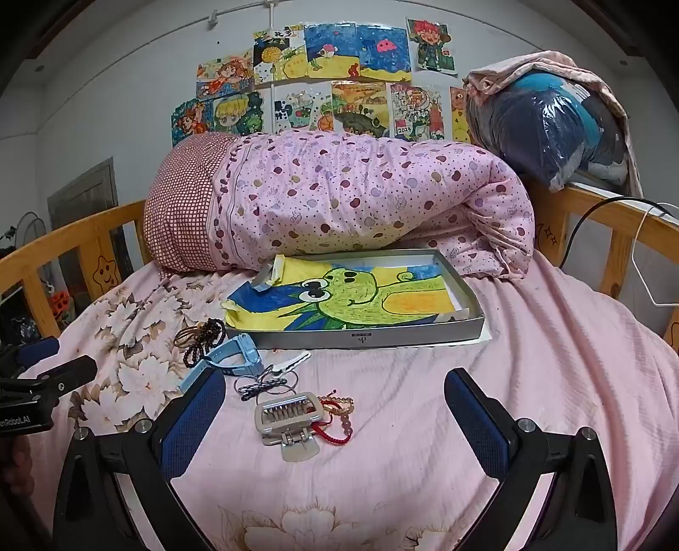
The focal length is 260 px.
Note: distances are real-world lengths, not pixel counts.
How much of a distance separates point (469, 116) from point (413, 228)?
0.58 metres

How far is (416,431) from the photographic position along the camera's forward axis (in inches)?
8.05

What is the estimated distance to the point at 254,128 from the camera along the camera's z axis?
97.2cm

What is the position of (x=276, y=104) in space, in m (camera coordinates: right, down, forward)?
(-0.262, -0.861, 0.927)

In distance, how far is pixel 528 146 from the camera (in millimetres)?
366

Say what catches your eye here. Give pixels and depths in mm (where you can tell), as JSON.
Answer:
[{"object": "shallow grey tray", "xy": [382, 334], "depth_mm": 305}, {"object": "red-cord bracelet", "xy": [339, 413]}, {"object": "braided cord", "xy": [262, 385]}, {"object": "metal hair clip", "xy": [289, 417], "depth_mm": 210}, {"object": "pink floral bedsheet", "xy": [424, 446], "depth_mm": 189}]

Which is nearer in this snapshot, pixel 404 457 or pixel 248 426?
pixel 404 457

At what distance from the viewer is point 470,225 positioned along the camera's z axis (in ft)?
1.60

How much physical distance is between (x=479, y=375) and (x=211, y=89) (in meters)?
1.44

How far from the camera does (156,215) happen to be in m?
0.50

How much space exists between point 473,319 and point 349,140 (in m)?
0.49

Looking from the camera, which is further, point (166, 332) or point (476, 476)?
point (166, 332)

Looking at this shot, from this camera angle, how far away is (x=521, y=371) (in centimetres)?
23.0

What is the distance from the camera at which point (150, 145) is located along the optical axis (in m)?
0.94

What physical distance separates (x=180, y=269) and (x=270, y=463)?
1.720ft

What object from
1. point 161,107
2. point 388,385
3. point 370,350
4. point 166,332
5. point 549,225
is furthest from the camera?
point 161,107

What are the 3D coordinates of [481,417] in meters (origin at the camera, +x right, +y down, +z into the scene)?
(0.050, 0.042, 0.072)

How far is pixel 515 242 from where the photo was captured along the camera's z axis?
40.4 centimetres
